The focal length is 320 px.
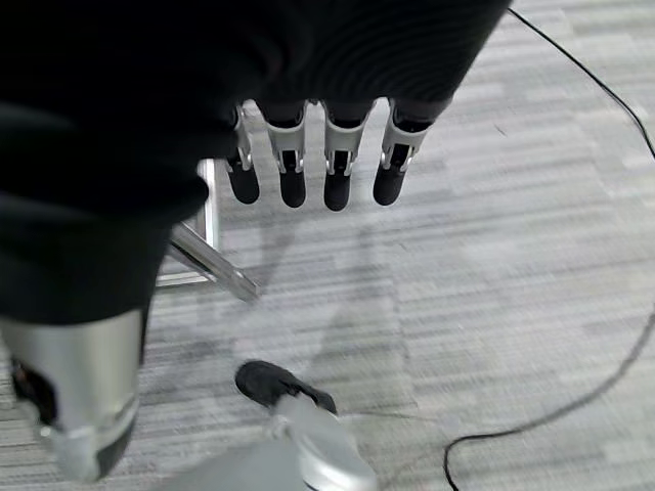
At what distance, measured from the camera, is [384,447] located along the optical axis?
550mm

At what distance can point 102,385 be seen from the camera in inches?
2.61

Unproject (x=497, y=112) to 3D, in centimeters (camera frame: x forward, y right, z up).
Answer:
(67.2, 38.5, 30.9)

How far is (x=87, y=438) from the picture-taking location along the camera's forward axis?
0.229 feet

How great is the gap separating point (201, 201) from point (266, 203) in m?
0.597

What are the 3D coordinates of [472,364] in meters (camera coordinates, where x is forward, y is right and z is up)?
(0.575, 0.284, -0.184)

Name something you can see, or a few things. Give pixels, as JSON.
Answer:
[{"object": "table leg", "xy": [210, 266]}]

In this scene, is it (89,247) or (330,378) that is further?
(330,378)

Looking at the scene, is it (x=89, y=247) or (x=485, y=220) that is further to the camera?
(x=485, y=220)

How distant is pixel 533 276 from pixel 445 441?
337 millimetres

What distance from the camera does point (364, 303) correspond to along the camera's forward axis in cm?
60.1

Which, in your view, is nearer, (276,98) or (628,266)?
(276,98)

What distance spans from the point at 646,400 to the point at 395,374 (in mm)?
433

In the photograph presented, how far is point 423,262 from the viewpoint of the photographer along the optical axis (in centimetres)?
61.4

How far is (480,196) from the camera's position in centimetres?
63.6

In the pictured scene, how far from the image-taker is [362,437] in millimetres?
553

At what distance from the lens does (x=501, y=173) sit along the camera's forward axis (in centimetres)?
64.4

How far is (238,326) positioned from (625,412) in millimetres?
690
